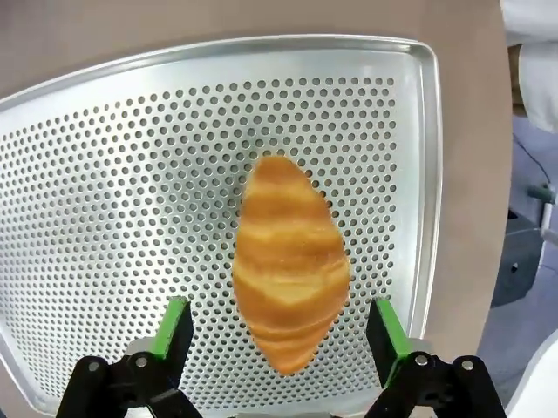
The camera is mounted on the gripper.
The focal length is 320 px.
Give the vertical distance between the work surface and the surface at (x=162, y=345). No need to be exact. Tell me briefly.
Relative to the work surface, the height of the surface at (x=162, y=345) is 0.11 metres.
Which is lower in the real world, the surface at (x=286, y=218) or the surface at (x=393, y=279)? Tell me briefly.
Of the surface at (x=286, y=218) and the surface at (x=393, y=279), the surface at (x=393, y=279) is lower.
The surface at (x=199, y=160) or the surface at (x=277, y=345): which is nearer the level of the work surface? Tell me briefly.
The one that's lower is the surface at (x=199, y=160).
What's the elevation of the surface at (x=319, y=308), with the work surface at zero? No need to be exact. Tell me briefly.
Relative to the work surface, the height of the surface at (x=319, y=308) is 0.05 metres.
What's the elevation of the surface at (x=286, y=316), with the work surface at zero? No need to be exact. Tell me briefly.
The surface at (x=286, y=316) is 0.05 metres above the work surface.
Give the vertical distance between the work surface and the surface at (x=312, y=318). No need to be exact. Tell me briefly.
The surface at (x=312, y=318) is 0.05 metres above the work surface.
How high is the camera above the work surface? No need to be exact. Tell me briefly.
The camera is 0.19 metres above the work surface.
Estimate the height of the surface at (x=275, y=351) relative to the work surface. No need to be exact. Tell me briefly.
Measured up from the work surface, the surface at (x=275, y=351) is at 0.04 metres.
